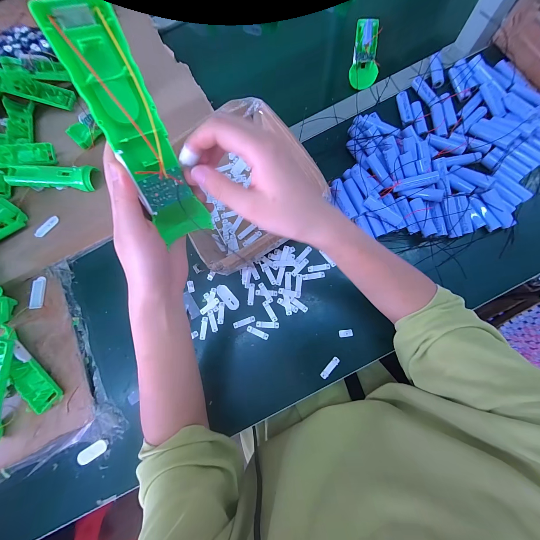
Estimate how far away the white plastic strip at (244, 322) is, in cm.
39.3
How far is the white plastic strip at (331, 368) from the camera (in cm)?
36.6
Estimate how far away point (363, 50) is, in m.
0.462
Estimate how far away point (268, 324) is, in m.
0.386
